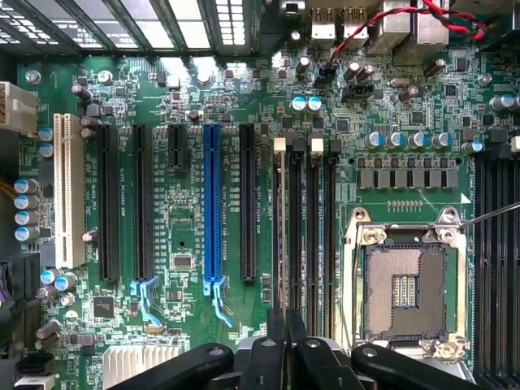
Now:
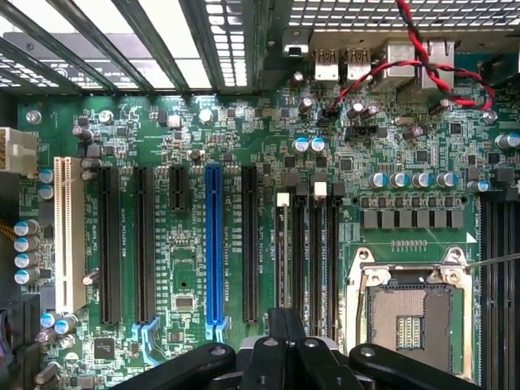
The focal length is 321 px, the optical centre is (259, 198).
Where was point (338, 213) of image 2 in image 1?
[335, 172]
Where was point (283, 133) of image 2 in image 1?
[280, 94]
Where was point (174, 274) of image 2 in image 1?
[172, 233]
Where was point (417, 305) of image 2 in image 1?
[412, 264]
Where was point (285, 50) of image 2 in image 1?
[282, 7]
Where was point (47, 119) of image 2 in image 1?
[46, 80]
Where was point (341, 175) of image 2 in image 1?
[338, 136]
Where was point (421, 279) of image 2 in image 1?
[416, 239]
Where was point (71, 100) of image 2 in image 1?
[70, 61]
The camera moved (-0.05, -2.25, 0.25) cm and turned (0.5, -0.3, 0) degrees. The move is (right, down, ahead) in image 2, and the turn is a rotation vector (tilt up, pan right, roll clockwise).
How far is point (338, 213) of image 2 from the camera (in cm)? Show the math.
Same point in image 1: (335, 172)
Lens distortion: small
Without the rotation = (335, 172) rotated by (-0.5, 0.3, 0) degrees = (337, 175)
Shift in y = 175 − 213 = -38 px
Pixels from centre = 175 − 198 = -23 px
Depth = (focal length × move down − pixels from centre × move ahead) ÷ shift = (321 × (-2.25) − (-23) × 0.25) ÷ (-38) = (-722.25 − (-5.75)) ÷ (-38) = -716.5 ÷ (-38) = 18.9 cm
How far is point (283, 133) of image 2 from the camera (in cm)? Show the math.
Same point in image 1: (280, 94)
Lens distortion: small
Without the rotation = (280, 94) rotated by (-0.5, 0.3, 0) degrees = (282, 97)
Shift in y = 97 − 133 = -36 px
Pixels from centre = 97 − 198 = -101 px
Depth = (focal length × move down − pixels from centre × move ahead) ÷ shift = (321 × (-2.25) − (-101) × 0.25) ÷ (-36) = (-722.25 − (-25.25)) ÷ (-36) = -697 ÷ (-36) = 19.4 cm
